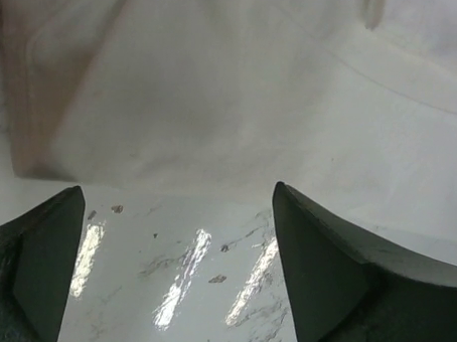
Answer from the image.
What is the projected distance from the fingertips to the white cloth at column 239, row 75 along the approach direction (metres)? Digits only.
0.048
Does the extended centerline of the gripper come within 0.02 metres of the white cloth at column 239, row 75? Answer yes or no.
No.
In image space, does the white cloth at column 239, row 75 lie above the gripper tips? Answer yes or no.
Yes.
